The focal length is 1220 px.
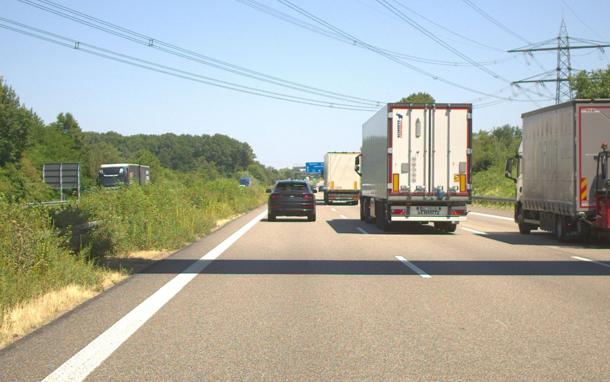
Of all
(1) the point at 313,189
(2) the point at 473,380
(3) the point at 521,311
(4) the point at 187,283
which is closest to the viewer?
(2) the point at 473,380

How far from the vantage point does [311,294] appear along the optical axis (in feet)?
56.4

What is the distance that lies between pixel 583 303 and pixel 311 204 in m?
32.6

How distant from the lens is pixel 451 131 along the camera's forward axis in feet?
120

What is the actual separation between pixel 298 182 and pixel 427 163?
43.6 feet

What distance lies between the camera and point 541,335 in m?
12.7

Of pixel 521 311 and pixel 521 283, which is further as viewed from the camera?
pixel 521 283

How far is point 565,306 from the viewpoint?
1565 centimetres

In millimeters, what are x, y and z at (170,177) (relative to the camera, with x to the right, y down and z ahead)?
(-4128, -422, 37654)

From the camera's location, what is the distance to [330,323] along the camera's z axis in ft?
44.3

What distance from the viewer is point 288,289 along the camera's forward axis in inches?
710

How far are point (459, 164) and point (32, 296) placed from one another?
23.3m

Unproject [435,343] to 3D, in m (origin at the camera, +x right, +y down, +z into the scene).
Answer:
(1.28, 1.48, 11.99)

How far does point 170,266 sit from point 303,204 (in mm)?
26144

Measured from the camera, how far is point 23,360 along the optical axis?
10574 mm

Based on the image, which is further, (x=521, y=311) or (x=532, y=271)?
(x=532, y=271)

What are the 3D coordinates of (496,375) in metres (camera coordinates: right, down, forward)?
(1.56, 1.49, 9.99)

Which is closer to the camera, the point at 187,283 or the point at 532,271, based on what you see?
the point at 187,283

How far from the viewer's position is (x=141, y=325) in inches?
519

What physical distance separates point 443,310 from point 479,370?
483 cm

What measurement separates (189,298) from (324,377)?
22.6ft

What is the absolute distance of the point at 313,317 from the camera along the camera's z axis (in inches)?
559

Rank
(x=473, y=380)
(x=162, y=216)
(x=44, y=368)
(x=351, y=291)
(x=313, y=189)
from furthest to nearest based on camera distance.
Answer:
(x=313, y=189) → (x=162, y=216) → (x=351, y=291) → (x=44, y=368) → (x=473, y=380)
